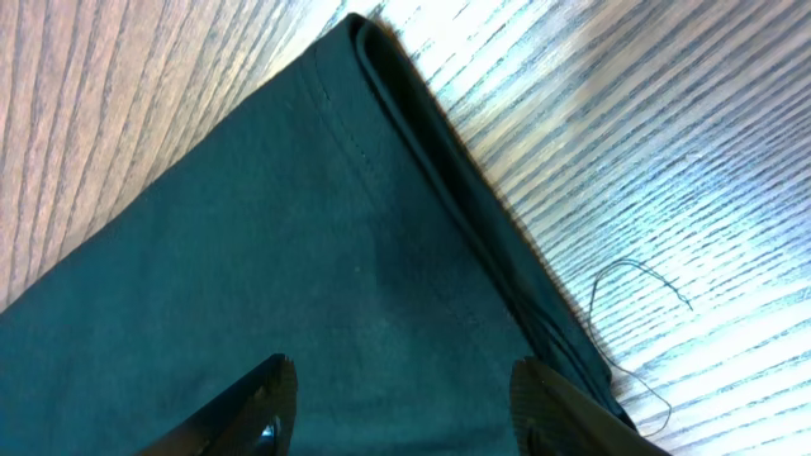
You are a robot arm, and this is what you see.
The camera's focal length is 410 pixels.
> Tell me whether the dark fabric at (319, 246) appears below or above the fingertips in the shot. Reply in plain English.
The dark fabric at (319, 246) appears above the fingertips in the shot.
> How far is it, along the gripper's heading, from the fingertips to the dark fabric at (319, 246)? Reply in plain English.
Only counting the approach direction, the dark fabric at (319, 246) is forward of the fingertip plane by 7 cm.
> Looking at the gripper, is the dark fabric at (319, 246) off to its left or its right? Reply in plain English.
The dark fabric at (319, 246) lies to the gripper's left.
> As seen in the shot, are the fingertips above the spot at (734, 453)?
Yes.
